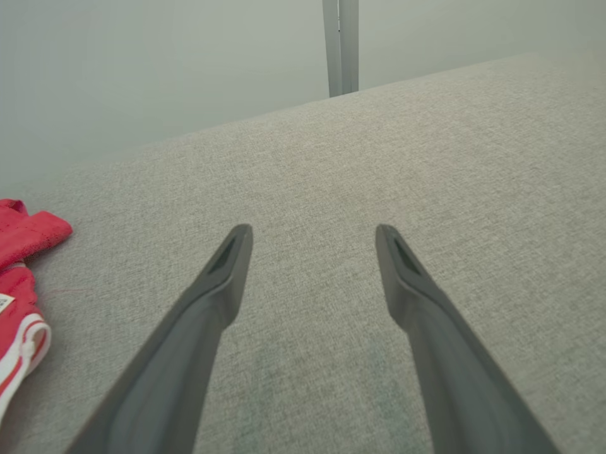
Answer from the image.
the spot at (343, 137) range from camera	26.7 cm.
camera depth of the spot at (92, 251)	19.9 cm.
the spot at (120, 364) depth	14.2 cm.
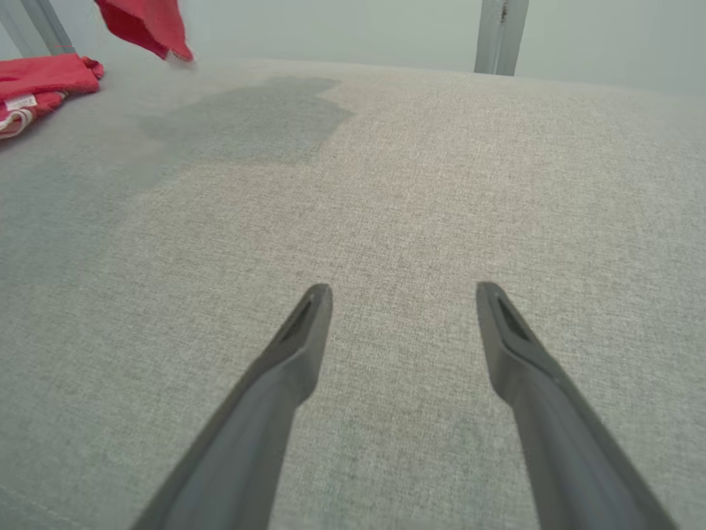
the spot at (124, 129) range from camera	33.4 cm.
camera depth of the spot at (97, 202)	26.6 cm.
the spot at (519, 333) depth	8.4 cm.
